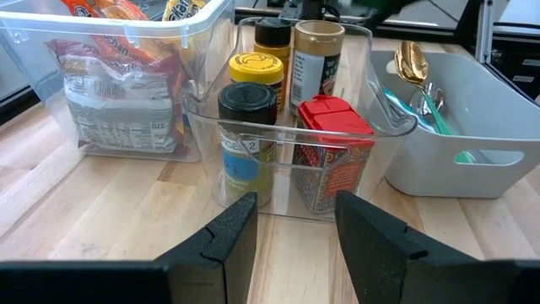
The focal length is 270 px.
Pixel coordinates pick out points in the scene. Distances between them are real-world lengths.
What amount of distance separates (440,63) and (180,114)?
0.35m

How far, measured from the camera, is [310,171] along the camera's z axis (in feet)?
0.69

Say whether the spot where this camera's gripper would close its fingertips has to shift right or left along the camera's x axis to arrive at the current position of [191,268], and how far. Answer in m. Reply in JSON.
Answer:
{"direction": "left", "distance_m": 0.024}

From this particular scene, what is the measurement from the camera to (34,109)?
36.1 cm

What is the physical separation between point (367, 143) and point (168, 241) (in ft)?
0.57

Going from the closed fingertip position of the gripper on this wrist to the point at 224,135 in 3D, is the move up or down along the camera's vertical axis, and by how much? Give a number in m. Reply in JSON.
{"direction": "up", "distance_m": 0.033}

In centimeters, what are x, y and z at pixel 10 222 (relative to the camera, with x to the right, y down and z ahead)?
(-22.5, 5.8, 23.2)

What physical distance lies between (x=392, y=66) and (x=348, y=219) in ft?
1.13

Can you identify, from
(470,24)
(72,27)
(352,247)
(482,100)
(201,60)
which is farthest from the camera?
(470,24)

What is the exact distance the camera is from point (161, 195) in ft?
0.85

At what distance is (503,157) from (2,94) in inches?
22.75

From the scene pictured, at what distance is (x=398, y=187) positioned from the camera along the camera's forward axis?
0.27m

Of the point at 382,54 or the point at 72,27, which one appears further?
the point at 382,54

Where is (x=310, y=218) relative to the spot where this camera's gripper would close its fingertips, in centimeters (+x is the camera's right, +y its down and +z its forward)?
(2.5, 3.8, 13.8)

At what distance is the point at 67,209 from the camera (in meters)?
0.24

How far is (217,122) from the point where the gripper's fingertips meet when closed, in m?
0.10

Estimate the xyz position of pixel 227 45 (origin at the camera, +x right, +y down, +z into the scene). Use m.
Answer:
(-0.060, -0.146, 0.362)

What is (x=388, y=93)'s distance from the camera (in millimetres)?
368

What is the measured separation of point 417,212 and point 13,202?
374mm

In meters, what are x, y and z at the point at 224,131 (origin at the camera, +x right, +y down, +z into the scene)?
(-0.033, -0.017, 0.189)

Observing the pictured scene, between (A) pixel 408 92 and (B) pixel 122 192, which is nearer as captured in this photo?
(B) pixel 122 192

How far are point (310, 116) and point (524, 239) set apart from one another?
0.712 feet

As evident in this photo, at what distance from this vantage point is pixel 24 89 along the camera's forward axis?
0.37 m

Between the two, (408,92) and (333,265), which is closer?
(333,265)

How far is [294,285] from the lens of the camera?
0.20m

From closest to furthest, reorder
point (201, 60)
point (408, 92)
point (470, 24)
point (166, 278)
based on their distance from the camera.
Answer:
1. point (166, 278)
2. point (201, 60)
3. point (408, 92)
4. point (470, 24)

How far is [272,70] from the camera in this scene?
0.768ft
